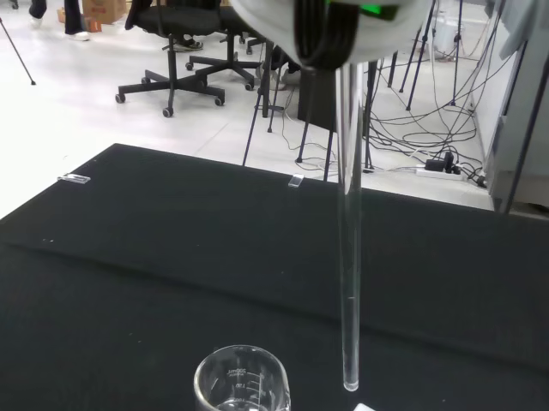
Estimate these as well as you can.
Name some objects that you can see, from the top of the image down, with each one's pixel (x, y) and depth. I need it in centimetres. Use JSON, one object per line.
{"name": "black office chair", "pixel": [170, 20], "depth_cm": 295.5}
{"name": "black office chair", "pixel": [232, 23], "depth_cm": 311.6}
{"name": "cardboard box", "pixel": [92, 25], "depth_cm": 458.0}
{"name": "white plastic object", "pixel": [444, 43], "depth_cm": 468.1}
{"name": "black tripod", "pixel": [263, 91], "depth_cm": 322.0}
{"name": "white power strip", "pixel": [422, 172], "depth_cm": 279.1}
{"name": "clear glass beaker", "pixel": [235, 378], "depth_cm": 41.7}

